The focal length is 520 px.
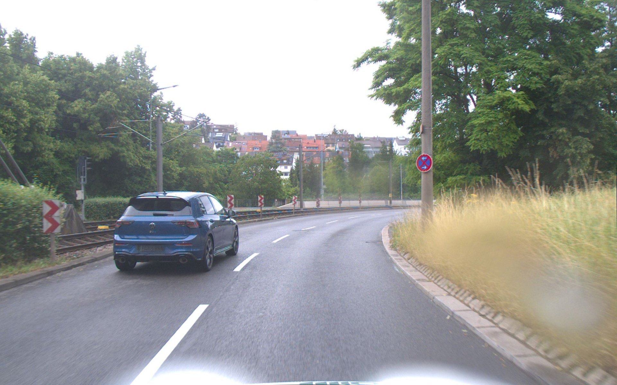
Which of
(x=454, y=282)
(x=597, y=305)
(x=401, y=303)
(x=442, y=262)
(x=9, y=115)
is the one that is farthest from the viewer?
(x=9, y=115)

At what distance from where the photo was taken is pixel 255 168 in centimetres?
7019

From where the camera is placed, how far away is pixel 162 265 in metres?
8.62

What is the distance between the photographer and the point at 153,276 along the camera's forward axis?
29.7ft

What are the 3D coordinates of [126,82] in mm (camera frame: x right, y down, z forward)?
(-18724, -10210, 51988)

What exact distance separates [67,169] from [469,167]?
107ft

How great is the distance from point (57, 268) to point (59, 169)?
3613cm

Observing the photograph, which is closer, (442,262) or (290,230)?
(442,262)

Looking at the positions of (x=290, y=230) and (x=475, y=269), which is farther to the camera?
(x=290, y=230)

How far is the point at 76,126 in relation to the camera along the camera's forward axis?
143ft

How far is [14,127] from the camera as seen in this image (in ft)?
109

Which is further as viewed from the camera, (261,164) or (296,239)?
(261,164)

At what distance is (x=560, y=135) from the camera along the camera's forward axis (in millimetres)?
21852

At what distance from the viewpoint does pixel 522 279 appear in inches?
205

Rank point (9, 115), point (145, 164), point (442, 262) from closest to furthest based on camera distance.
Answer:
point (442, 262), point (9, 115), point (145, 164)

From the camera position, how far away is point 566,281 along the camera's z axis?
478 cm

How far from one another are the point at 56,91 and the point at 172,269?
39571mm

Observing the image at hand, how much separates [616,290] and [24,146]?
126 feet

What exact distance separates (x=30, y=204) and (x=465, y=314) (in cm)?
853

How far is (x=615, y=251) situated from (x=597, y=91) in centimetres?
1902

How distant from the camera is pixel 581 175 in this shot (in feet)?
70.5

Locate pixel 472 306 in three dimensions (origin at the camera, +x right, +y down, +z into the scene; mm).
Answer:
(2020, 1424, 6590)

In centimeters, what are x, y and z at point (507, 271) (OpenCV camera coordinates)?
(241, 98, 646)
